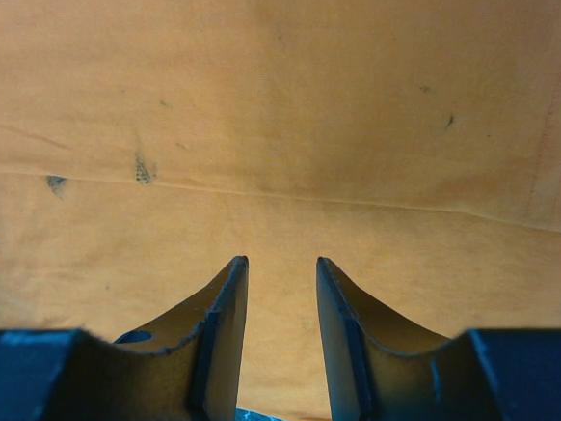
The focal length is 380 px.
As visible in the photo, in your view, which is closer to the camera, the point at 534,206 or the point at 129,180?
the point at 534,206

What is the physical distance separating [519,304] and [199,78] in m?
0.163

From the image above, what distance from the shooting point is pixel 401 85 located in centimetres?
13.1

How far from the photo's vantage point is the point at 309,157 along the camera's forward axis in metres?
0.156

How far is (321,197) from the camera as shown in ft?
0.536

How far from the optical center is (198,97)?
159 mm

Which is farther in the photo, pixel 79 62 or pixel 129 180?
pixel 129 180

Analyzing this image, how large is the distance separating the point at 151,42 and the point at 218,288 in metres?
0.107

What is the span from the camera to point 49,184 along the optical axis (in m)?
0.221

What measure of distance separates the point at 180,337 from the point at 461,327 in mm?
145

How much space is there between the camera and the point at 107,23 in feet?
0.516

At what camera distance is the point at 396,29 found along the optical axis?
0.404 feet

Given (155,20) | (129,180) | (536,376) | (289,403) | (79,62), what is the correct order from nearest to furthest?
1. (536,376)
2. (155,20)
3. (79,62)
4. (129,180)
5. (289,403)

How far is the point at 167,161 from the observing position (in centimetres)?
18.2

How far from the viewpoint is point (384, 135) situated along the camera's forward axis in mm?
141

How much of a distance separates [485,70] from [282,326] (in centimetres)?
15.9

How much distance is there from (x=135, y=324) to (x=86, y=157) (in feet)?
0.418

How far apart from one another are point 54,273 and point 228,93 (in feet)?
0.670

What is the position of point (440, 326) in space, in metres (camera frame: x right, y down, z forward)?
(0.075, 0.055, 0.176)

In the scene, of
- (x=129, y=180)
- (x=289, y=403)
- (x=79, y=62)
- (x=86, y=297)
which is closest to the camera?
(x=79, y=62)

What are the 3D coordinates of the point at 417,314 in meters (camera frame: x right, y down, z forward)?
(0.065, 0.049, 0.176)

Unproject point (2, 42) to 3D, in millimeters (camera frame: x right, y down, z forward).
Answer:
(-133, -80, 181)
